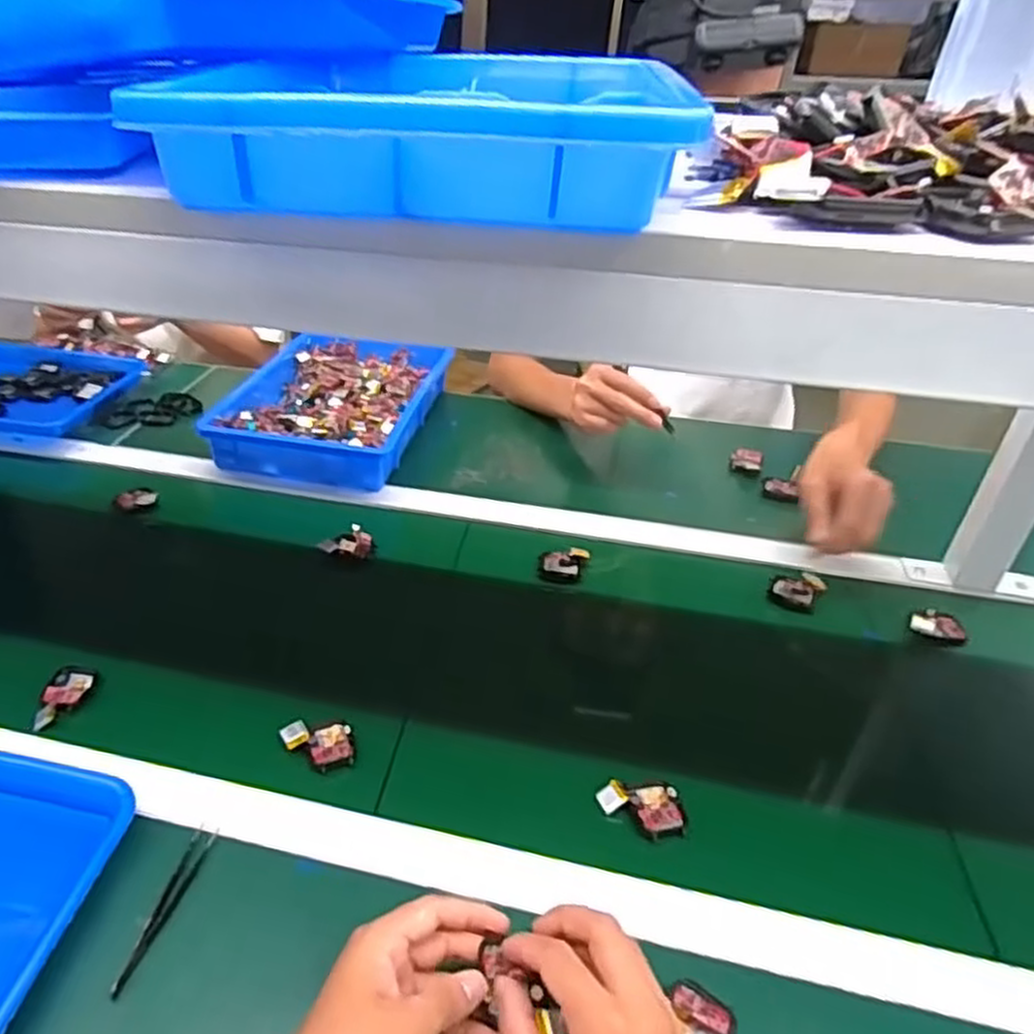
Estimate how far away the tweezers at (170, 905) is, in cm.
50.0
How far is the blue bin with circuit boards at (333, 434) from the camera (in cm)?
106.5
